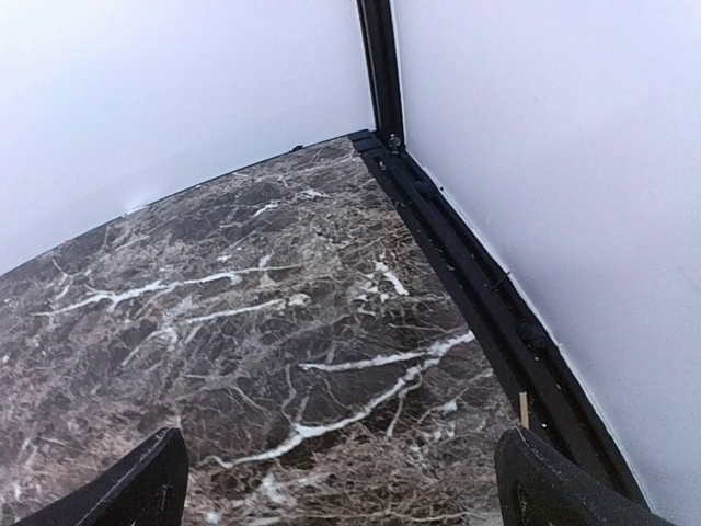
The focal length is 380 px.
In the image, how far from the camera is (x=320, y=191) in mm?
370

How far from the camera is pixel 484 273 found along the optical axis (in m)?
0.292

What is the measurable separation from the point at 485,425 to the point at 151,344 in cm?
25.5

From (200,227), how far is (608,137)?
1.166ft

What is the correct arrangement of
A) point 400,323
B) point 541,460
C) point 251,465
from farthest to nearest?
point 400,323 > point 251,465 > point 541,460

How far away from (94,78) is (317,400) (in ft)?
1.331

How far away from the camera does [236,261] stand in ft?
1.062

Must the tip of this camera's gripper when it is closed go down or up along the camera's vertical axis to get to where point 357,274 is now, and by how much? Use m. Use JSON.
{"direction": "up", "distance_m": 0.043}

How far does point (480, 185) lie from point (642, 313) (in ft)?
0.620

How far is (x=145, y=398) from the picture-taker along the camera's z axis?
24.4 cm

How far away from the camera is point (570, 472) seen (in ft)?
0.205

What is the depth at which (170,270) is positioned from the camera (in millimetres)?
332

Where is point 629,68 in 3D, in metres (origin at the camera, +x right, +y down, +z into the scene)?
(0.137, -0.092, 0.124)

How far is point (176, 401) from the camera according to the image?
0.239 m

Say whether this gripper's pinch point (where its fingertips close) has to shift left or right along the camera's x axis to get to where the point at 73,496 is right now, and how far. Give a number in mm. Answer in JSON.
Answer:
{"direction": "left", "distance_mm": 56}

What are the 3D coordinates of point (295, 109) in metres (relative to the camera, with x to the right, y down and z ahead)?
(-0.055, -0.189, 0.432)

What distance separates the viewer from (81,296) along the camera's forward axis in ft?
1.091

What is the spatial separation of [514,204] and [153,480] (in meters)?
0.289

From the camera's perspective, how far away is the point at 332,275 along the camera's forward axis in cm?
29.4

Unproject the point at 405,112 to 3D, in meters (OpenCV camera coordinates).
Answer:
(0.081, -0.186, 0.433)

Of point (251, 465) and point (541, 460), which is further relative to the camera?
point (251, 465)

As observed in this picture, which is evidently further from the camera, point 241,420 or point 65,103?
point 65,103

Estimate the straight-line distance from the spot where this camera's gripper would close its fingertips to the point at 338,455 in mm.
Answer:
122

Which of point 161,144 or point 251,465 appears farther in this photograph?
point 161,144

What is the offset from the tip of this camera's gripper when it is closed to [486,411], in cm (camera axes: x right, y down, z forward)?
(8.7, 3.6, 10.7)

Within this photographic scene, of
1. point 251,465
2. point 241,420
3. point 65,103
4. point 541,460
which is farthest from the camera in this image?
point 65,103

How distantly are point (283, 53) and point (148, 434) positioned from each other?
399 millimetres
